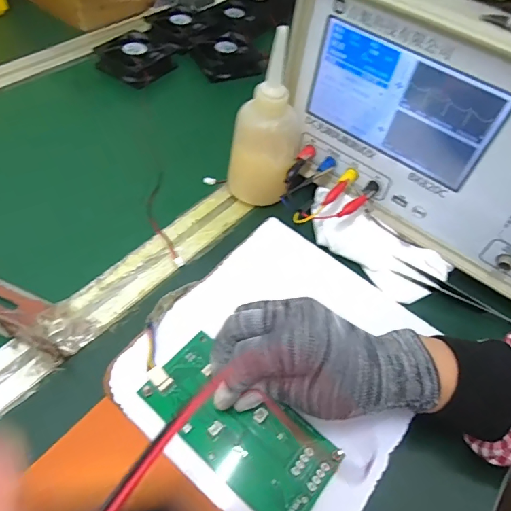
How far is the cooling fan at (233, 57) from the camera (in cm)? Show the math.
Edges: (199, 68), (266, 56)
Physical span ≈ 9.6 cm
Span in pixels = sqrt((266 - 199)^2 + (68 - 56)^2) = 68 px
Focal length ≈ 420 px
Distance from the camera = focal length * physical span / span in pixels = 420 * 9.6 / 68 = 59.3 cm
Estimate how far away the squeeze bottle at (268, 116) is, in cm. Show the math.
Edges: (283, 24), (257, 206)
Physical span ≈ 17.1 cm
Span in pixels = sqrt((283 - 257)^2 + (206 - 24)^2) = 184 px
Distance from the camera = focal length * physical span / span in pixels = 420 * 17.1 / 184 = 39.0 cm
